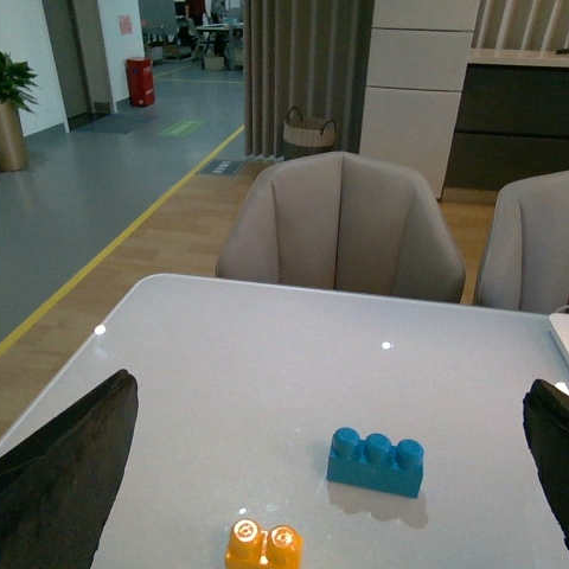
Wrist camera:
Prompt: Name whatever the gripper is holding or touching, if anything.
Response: Nothing, it looks empty.

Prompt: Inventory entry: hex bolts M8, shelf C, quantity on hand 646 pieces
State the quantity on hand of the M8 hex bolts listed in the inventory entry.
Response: There are 646 pieces on hand.

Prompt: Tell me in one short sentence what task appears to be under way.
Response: The gripper seems to be about to pick up or move toy bricks on a table.

Prompt: left or right of the gripper, the yellow block near (263, 545)? Tell me briefly.
Response: Left, judging by the image.

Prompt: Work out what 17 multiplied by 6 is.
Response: 17 multiplied by 6 is 102.

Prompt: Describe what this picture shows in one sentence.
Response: A white table with a blue toy brick and an orange one stands between dark gripper fingers, with grey chairs, cabinets and an office corridor behind it.

Prompt: In the tool frame, where vertically is the yellow block near (263, 545) compared with the gripper's line of pointing? Tell me briefly.
Response: 30.6cm down relative to the gripper axis.

